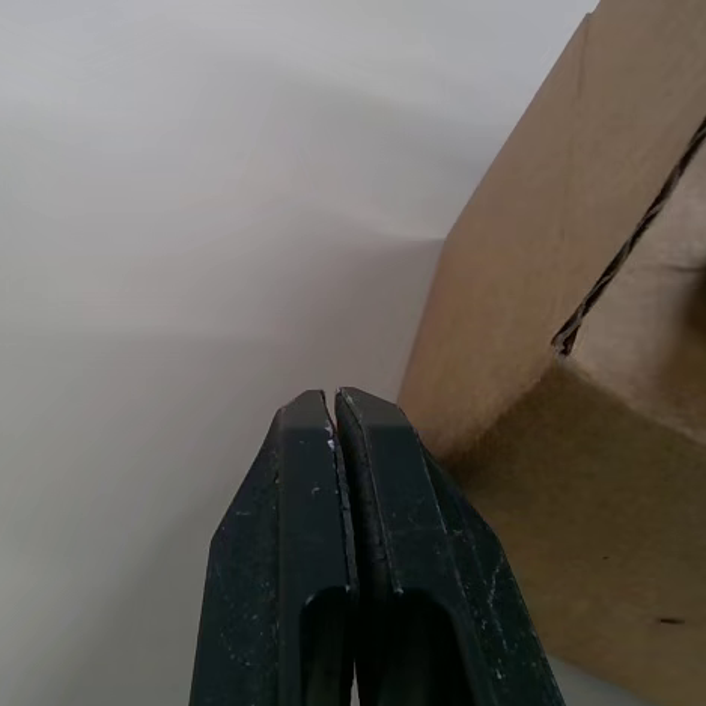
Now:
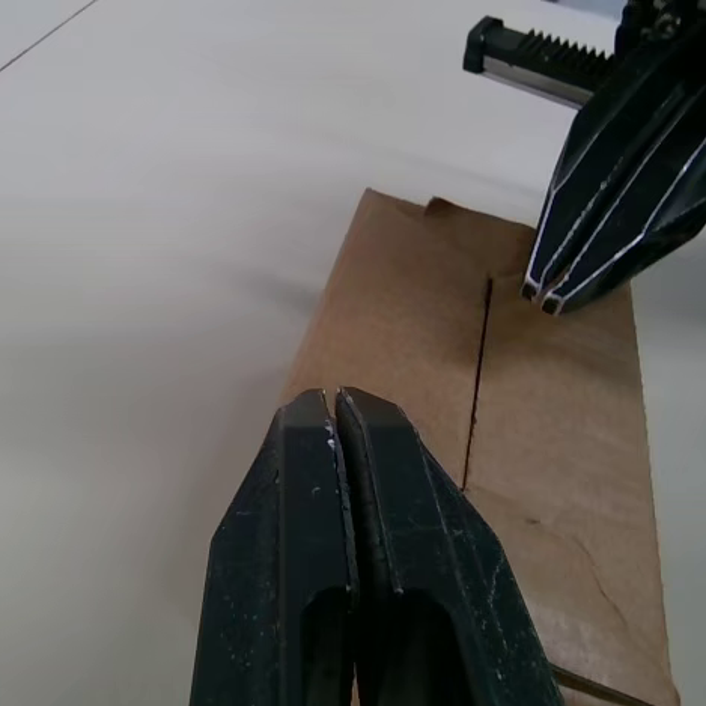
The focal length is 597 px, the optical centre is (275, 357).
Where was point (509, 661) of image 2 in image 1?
on the gripper
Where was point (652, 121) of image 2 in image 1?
out of view
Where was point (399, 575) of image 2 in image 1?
on the gripper
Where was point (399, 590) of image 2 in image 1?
on the gripper
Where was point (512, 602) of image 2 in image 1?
on the gripper
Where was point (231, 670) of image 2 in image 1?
on the gripper
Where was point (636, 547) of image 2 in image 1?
out of view
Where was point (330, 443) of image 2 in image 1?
on the gripper
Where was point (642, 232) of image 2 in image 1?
out of view
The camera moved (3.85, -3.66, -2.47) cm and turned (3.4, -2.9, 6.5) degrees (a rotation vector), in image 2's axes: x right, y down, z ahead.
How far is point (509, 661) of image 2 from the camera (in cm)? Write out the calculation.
In image 1: it moves with the camera, so can't triangulate
Depth by eye ≈ 5.3 cm
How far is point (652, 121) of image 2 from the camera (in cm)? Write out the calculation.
In image 1: out of view, so can't triangulate
Depth by eye ≈ 10.6 cm
